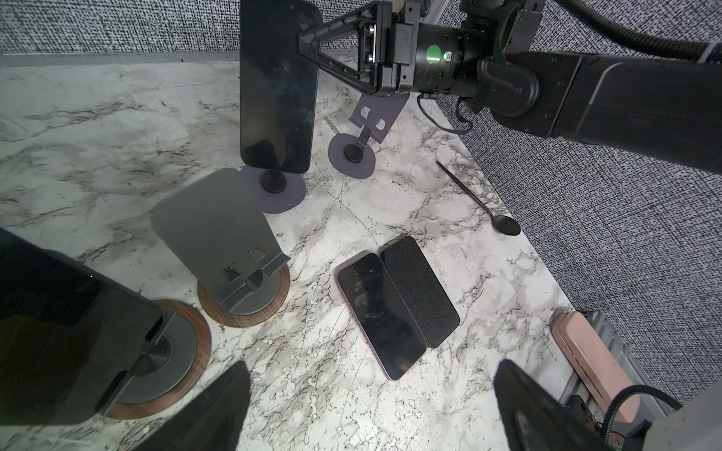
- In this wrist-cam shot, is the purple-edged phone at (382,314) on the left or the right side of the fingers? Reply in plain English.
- Hmm, right.
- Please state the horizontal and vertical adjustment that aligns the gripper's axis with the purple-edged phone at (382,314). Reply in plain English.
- Move 0.7 in to the right and 5.9 in down.
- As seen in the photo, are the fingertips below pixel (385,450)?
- No.
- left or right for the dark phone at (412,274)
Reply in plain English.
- Right, I think.
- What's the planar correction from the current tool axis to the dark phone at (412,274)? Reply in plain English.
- To center the dark phone at (412,274) on the tool axis, the gripper moves 2.5 in to the right and 5.2 in down.
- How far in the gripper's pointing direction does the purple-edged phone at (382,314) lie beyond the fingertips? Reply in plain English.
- About 7.4 in.
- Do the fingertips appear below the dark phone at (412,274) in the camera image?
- Yes.
